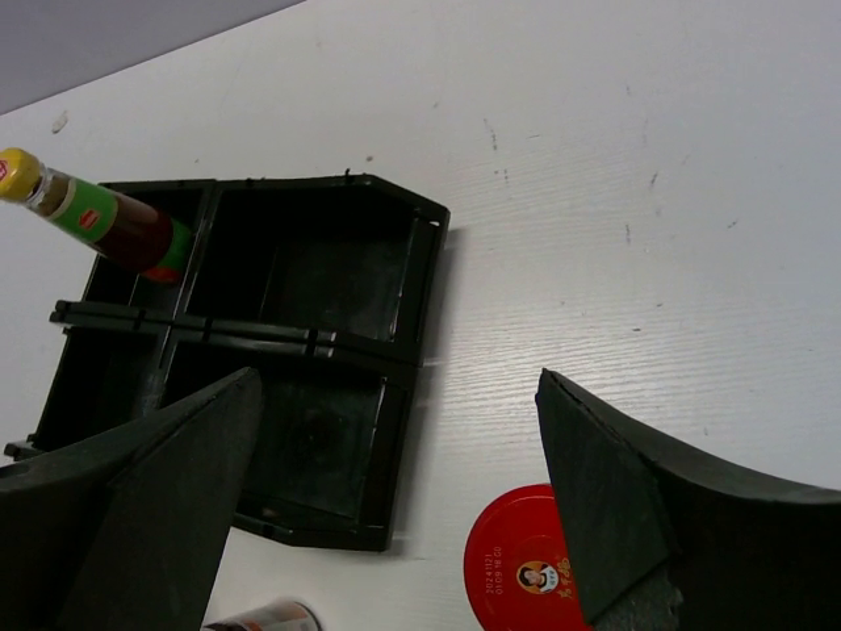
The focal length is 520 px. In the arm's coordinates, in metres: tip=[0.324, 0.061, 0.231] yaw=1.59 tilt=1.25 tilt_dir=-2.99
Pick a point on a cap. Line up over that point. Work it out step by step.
Cap: at (19, 164)
Going straight down, the gripper lands at: (529, 451)
Offset right in the image ≈ -0.261 m
Offset up in the image ≈ 0.154 m
Image right, in the arm's axes = (cos(yaw), sin(yaw)) = (cos(1.59), sin(1.59)) = (-0.019, 1.000)
Image up, in the arm's axes = (-sin(yaw), cos(yaw)) = (-1.000, -0.019)
Move = offset right × image right + offset up × image up = -0.261 × (-0.019, 1.000) + 0.154 × (-1.000, -0.019) = (-0.149, -0.264) m
Target = tip + move = (0.324, 0.061) + (-0.149, -0.264) = (0.175, -0.203) m
Distance to move = √((-0.149)² + (-0.264)²) = 0.303 m
Lined up already (within 0.02 m)? 0.303 ≥ 0.02, so no
